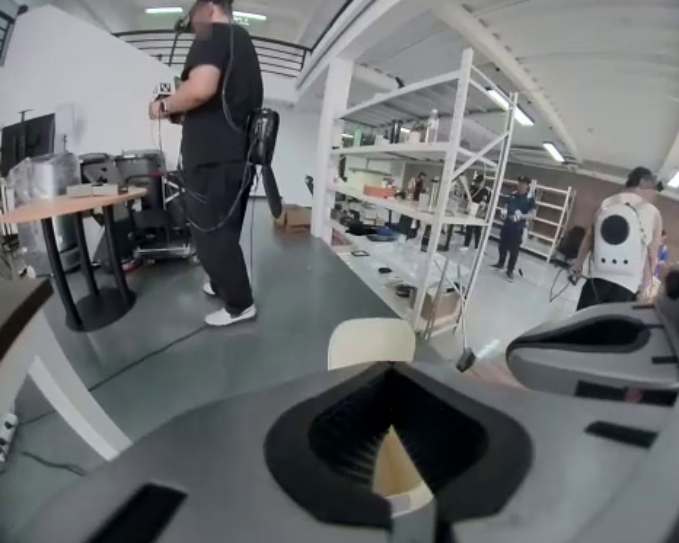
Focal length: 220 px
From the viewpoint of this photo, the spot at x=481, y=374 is 1.09 m away.
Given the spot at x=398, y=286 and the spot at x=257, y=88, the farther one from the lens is the spot at x=398, y=286.
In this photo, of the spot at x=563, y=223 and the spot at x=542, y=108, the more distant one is the spot at x=563, y=223.
